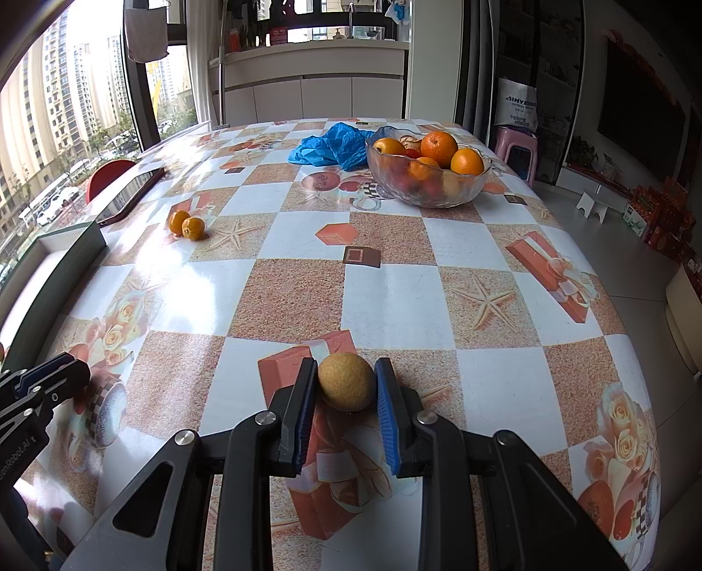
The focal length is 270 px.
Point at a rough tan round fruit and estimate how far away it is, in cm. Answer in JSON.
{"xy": [346, 381], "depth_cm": 10.5}
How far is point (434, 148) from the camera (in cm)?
22.3
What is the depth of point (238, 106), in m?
1.212
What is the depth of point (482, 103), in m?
1.022
